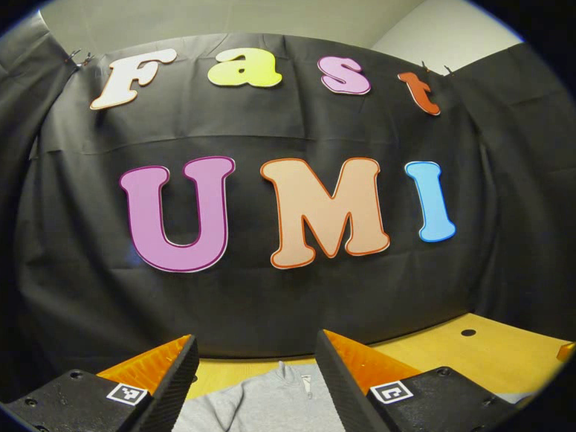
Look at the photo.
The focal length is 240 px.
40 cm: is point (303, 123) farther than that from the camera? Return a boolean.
True
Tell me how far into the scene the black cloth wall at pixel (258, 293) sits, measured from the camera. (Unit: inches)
21.7
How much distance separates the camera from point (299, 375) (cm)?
44.1
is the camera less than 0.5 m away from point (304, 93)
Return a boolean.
False
